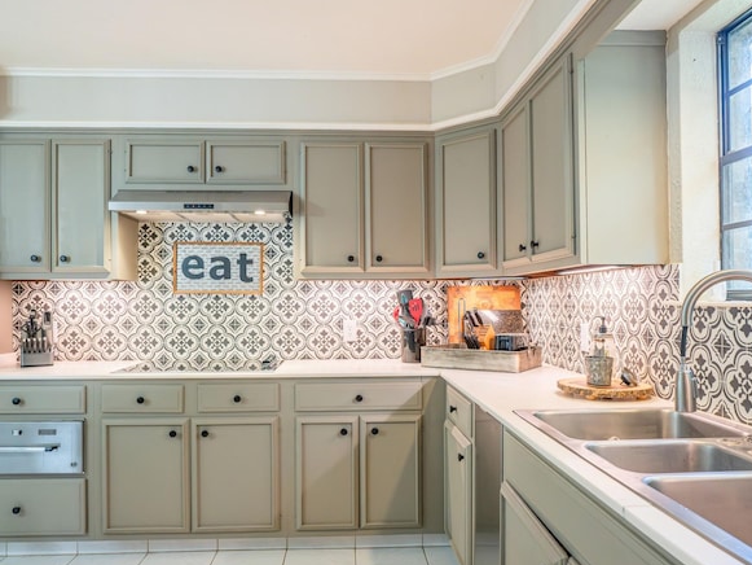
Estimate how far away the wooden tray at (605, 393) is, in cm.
190.7
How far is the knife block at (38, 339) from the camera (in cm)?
295.7
